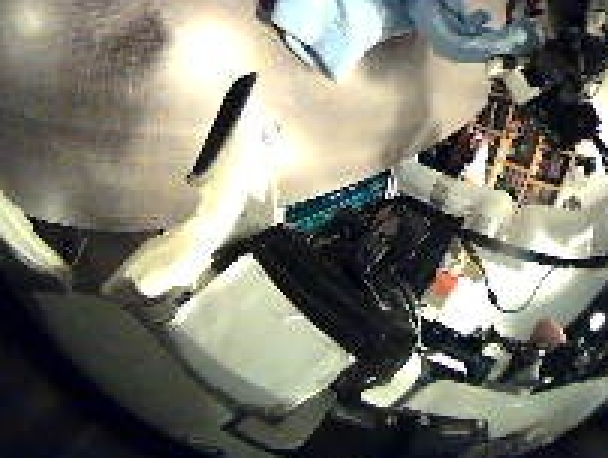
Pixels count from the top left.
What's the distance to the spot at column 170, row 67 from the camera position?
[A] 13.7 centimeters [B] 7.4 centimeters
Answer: [A]
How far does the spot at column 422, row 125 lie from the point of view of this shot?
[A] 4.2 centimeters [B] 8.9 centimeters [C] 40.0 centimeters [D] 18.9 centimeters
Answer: [C]
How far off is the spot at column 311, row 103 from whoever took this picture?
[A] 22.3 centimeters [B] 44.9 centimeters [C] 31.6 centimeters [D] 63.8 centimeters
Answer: [A]
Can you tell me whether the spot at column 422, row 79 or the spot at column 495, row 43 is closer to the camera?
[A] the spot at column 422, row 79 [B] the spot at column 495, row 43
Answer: [B]
